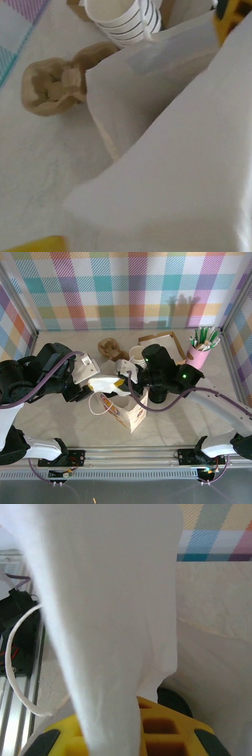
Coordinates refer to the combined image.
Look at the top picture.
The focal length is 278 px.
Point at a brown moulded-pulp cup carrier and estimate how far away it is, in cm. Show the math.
Pixel: (54, 85)
Edge pixels: (64, 58), (78, 102)
Apparent span = √((78 - 64)² + (102 - 58)²) = 46 px
Actual span ≈ 9.1 cm
Depth = focal length · actual span / apparent span = 278 · 9.1 / 46 = 55.0 cm
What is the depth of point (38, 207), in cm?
57.4
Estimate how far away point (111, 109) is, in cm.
29.4
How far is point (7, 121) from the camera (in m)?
0.641
